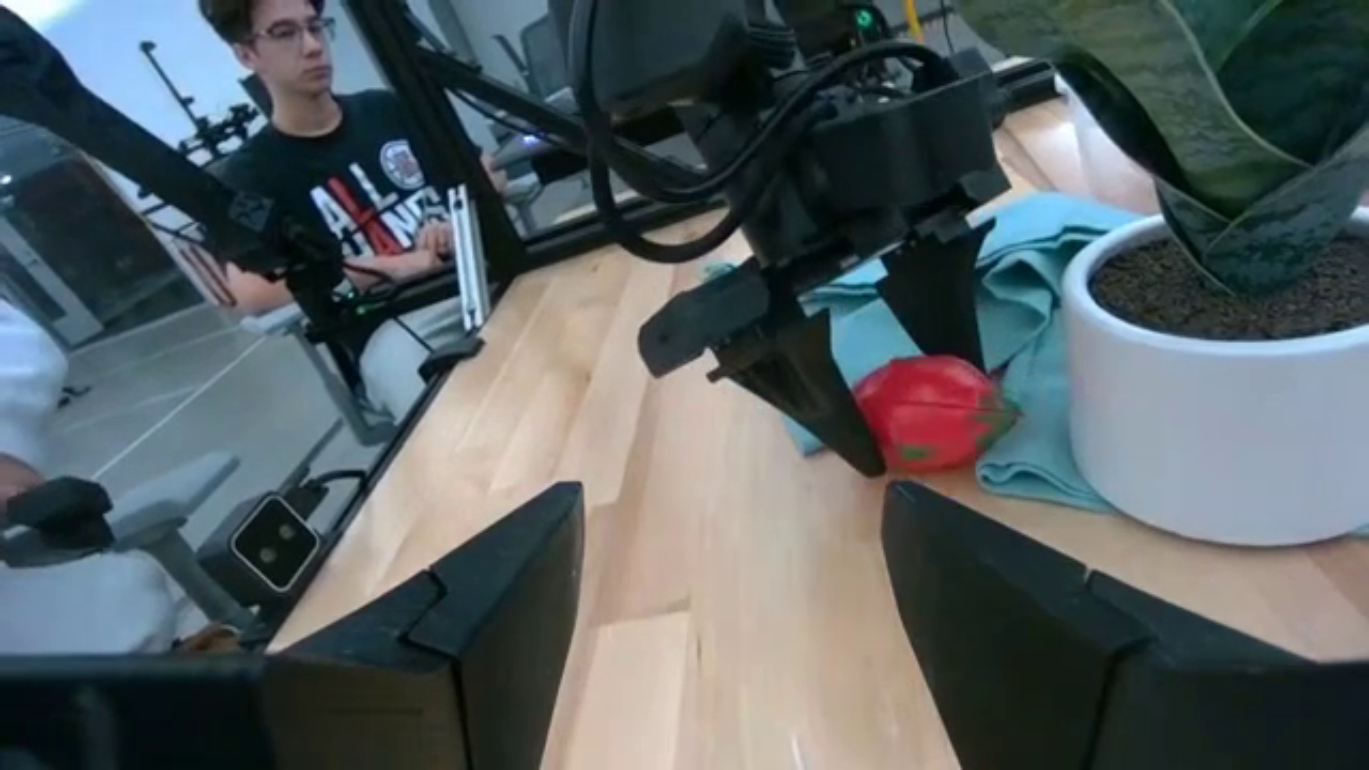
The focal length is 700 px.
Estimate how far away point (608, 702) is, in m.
0.258
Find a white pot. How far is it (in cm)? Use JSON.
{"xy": [1220, 426], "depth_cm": 19.8}
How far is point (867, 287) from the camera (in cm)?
42.3
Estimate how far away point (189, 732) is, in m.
0.035
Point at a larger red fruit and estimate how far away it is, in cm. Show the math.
Location: (937, 409)
Edge pixels: (878, 439), (992, 381)
Apparent size = √((992 - 878)² + (439 - 381)²) = 128 px
Real size ≈ 5.1 cm
Distance = focal length × real size / apparent size = 700 × 5.1 / 128 = 27.9 cm
